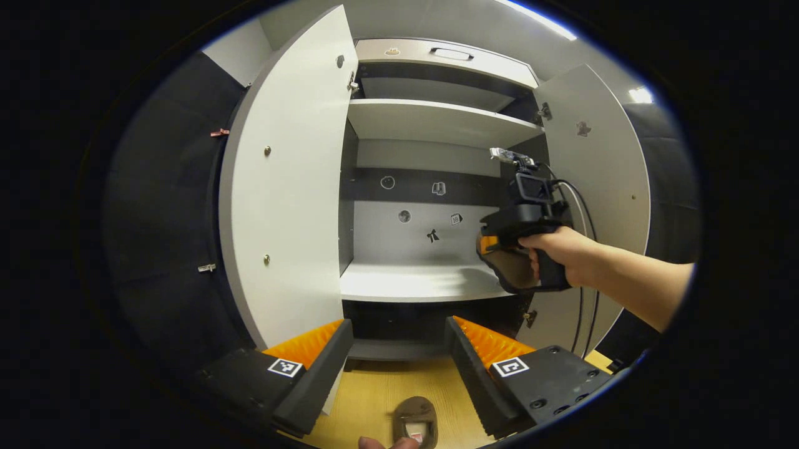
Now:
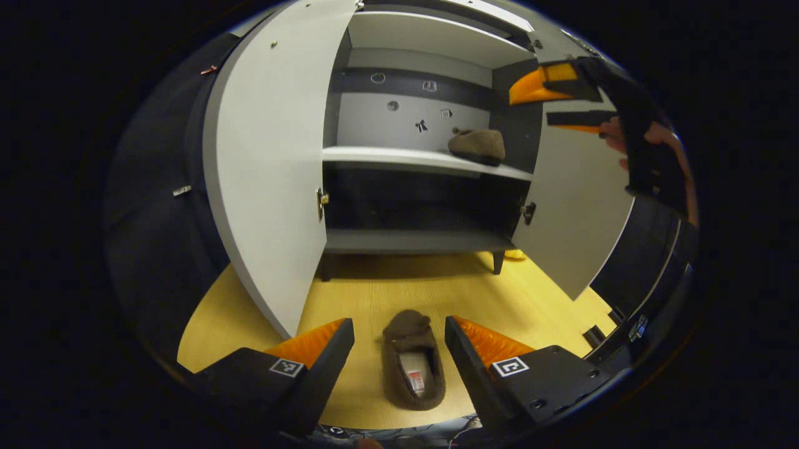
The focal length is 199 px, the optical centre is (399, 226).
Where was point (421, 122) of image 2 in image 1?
[432, 232]
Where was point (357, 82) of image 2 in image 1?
[367, 188]
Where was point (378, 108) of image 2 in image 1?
[391, 220]
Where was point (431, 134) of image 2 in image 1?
[442, 243]
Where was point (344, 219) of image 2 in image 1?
[364, 332]
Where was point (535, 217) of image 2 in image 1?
[535, 321]
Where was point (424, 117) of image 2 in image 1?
[434, 226]
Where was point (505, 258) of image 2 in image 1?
hidden
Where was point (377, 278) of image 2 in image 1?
[393, 376]
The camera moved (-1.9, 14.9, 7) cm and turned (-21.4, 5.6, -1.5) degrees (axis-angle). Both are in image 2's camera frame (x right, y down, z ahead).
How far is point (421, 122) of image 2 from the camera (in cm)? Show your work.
Match in image 1: (432, 232)
Lens distortion: too large to triangulate
Depth: about 54.2 cm
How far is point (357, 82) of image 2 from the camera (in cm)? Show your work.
Match in image 1: (367, 188)
Lens distortion: too large to triangulate
Depth: about 44.6 cm
